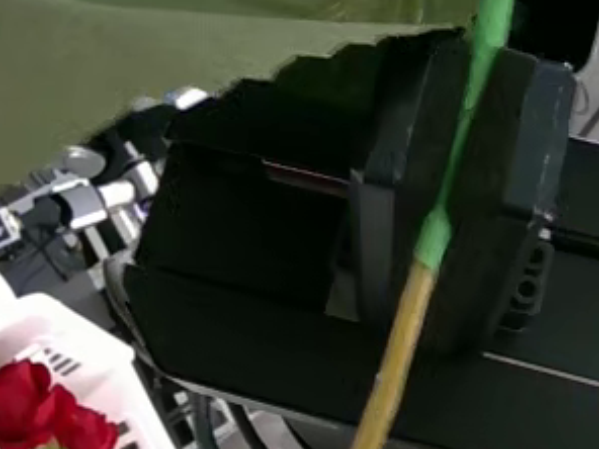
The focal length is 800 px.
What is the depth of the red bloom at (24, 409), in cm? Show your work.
Real size ≈ 7.1 cm
Opposite edges: (3, 367), (41, 444)
Size in the image = sqrt((41 - 3)^2 + (444 - 367)^2) = 86 px
Depth = focal length * real size / size in the image = 800 * 7.1 / 86 = 66.0 cm
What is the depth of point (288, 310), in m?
0.15
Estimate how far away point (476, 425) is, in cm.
14.2
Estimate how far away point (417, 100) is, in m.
0.12
